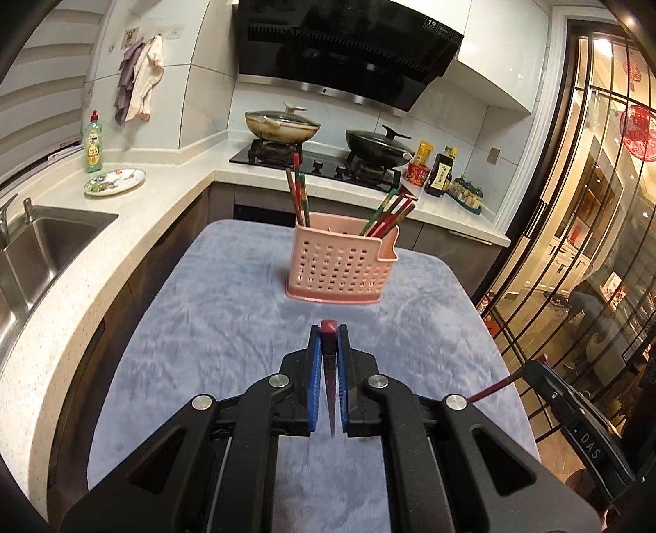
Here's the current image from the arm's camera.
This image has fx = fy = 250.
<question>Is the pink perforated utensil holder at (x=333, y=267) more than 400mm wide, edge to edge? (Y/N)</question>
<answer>N.</answer>
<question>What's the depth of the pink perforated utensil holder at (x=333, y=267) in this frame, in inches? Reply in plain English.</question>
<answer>The estimated depth of the pink perforated utensil holder at (x=333, y=267) from the camera is 16.6in.</answer>
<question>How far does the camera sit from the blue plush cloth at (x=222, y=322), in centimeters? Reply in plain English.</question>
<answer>From the viewpoint of this photo, the blue plush cloth at (x=222, y=322) is 36.8cm away.</answer>
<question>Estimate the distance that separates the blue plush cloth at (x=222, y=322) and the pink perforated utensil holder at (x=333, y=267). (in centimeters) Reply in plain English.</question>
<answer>The Euclidean distance from the blue plush cloth at (x=222, y=322) to the pink perforated utensil holder at (x=333, y=267) measures 20.5cm.</answer>
